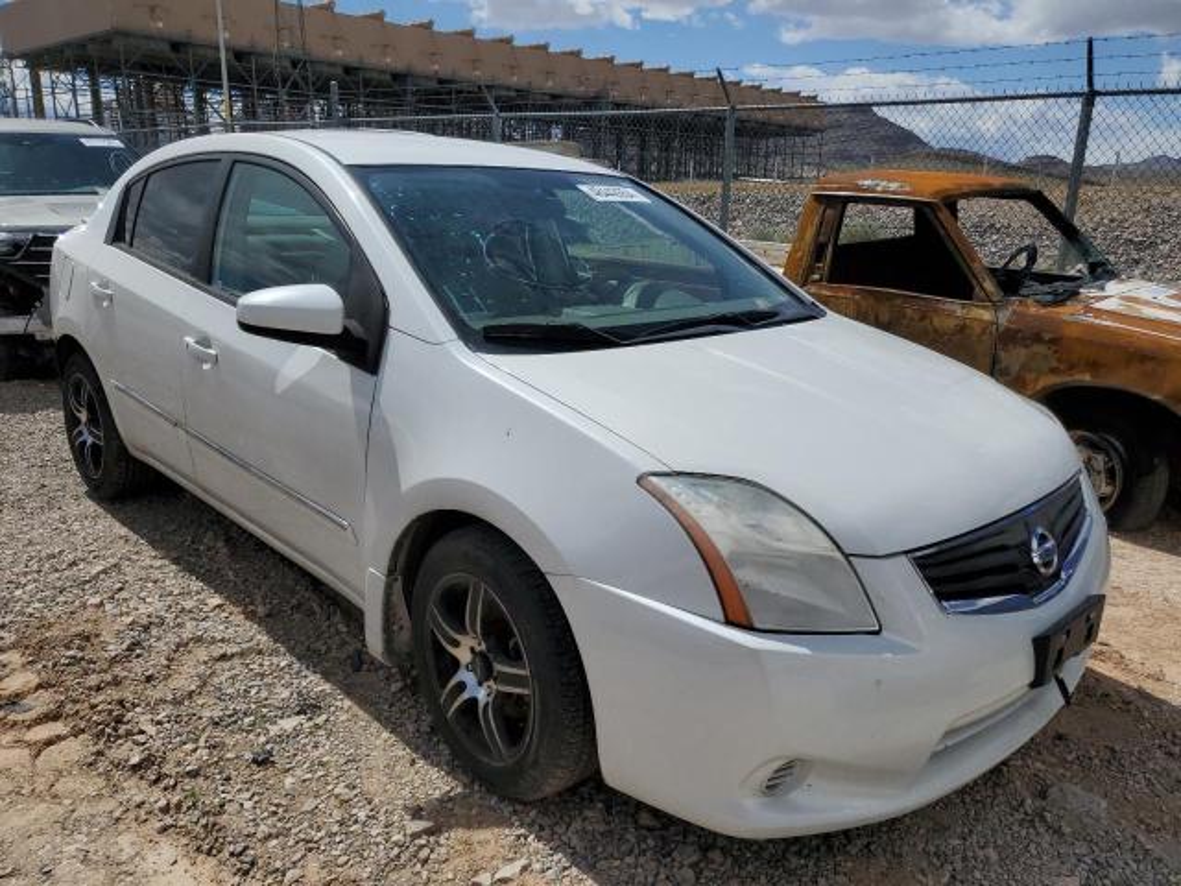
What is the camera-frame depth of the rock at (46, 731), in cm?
279.1
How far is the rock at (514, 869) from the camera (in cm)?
228.1
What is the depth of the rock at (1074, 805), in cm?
257.0
